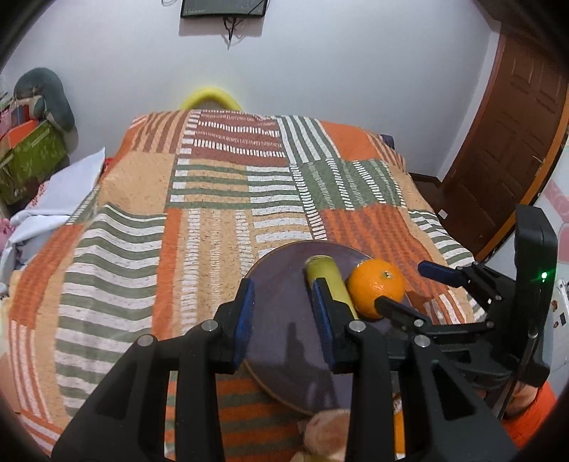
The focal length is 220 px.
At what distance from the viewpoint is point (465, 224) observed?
150.8 cm

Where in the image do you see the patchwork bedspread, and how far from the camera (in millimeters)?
(213, 220), 278 millimeters

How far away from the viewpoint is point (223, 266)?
9.24 inches

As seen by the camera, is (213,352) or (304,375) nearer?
(213,352)

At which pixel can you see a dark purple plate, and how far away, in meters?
[285, 277], 0.219 meters

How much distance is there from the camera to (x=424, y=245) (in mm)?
315

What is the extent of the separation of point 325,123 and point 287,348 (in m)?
0.484

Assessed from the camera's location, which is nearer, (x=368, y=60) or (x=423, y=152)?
(x=368, y=60)

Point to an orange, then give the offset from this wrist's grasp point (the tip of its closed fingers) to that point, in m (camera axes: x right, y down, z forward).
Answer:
[376, 287], offset (0.088, 0.021, 0.063)

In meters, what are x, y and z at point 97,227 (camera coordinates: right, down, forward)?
(-0.220, -0.003, 0.186)

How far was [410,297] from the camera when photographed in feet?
0.775

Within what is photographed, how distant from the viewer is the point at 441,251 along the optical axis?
31.0cm

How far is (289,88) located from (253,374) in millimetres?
1250

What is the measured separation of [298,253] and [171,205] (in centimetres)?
18.5

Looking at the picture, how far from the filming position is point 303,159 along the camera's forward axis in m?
0.404

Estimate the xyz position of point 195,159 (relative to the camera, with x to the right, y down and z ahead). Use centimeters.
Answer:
(-14.7, -11.4, 32.3)

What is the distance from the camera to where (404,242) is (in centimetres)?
31.1

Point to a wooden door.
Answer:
(505,135)

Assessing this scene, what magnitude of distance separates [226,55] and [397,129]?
1256 mm

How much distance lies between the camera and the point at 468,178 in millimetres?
1435
